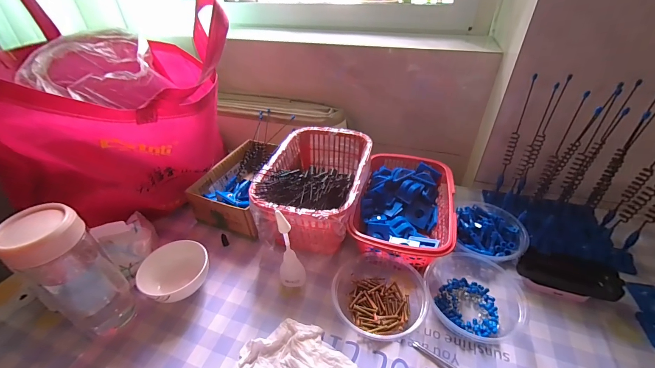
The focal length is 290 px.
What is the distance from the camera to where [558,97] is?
0.432 metres

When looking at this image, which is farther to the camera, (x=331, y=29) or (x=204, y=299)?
(x=331, y=29)

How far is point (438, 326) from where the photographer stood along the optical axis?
37.0cm

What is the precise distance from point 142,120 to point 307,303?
313mm

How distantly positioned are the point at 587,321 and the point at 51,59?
787mm

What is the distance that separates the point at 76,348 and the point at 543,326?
57.7 centimetres

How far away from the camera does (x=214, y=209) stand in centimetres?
47.1

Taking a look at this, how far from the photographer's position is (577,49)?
1.311 feet

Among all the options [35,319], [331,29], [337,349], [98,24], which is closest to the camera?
[337,349]

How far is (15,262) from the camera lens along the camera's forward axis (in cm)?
26.1

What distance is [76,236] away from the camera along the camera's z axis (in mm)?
288

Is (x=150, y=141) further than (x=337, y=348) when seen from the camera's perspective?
Yes

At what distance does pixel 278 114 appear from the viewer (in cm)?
62.1

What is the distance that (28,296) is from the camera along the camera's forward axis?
0.420 meters

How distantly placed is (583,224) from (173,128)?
24.12 inches

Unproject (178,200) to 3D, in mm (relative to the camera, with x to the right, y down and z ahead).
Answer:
(-265, 30, 520)

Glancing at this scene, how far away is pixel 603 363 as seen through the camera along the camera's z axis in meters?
0.329

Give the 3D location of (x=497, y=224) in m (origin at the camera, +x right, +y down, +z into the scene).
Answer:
(0.262, 0.063, 0.451)

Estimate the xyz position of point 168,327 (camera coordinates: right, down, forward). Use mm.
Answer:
(-206, 186, 380)

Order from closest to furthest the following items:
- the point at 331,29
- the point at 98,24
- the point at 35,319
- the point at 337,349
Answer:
the point at 337,349
the point at 35,319
the point at 98,24
the point at 331,29

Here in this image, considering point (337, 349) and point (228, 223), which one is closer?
point (337, 349)

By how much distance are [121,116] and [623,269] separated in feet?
2.260

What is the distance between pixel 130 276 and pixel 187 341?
12.4cm
